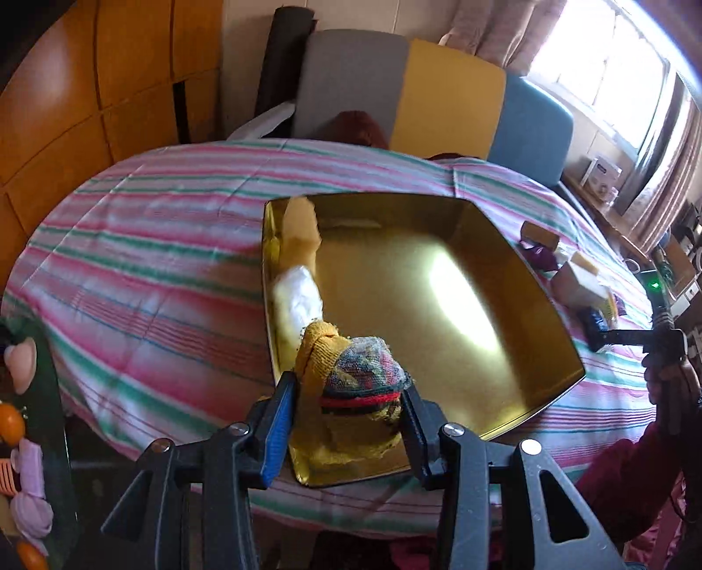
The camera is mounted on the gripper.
Q: Estimate depth: the surface at (134, 370). In inches, please. A rough figure will do.
A: ~7 inches
Q: Tell me if the surface at (413, 450) is nearer to the camera than 1.5 inches. Return a boolean.
A: false
Q: What is the depth value of the surface at (516, 275) in inches? A rough figure will do.
A: ~11 inches
Q: Which one is closer to the lens, the surface at (141, 206) or the surface at (237, 290), in this image?
A: the surface at (237, 290)
Q: Who is nearer to the camera, the surface at (502, 149) or the surface at (460, 457)?
A: the surface at (460, 457)
Q: need distance the surface at (460, 457) to the surface at (141, 206)
In inches, please. A rough figure will do.
A: ~20 inches
